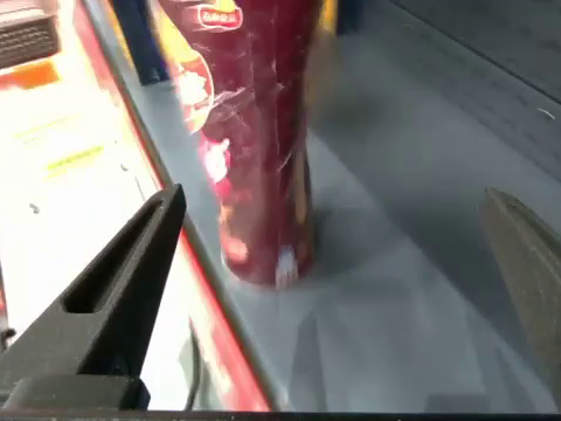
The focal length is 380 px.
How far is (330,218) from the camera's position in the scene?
0.315 meters

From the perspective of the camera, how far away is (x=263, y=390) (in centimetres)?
23.2

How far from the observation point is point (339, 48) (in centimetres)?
48.5

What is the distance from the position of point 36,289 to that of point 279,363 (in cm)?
33.7

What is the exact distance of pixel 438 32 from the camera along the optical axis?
373mm

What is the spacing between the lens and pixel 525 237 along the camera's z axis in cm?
9.5

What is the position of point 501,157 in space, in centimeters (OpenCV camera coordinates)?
(20.8, -5.0, 34.6)

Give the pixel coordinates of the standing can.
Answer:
(257, 152)

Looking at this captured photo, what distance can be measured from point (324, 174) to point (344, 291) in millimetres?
118

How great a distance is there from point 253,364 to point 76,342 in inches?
7.32

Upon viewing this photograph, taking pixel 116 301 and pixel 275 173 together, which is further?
pixel 275 173

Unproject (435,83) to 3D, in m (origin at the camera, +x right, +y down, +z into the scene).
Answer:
(0.165, -0.136, 0.399)

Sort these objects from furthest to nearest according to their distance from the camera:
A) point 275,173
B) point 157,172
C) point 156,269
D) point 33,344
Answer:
point 157,172
point 275,173
point 156,269
point 33,344

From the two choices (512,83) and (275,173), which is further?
(512,83)

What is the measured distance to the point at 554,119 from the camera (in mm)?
301

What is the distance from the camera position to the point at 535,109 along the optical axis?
0.311m

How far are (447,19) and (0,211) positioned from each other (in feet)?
1.908

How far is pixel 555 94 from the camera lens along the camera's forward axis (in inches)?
11.48
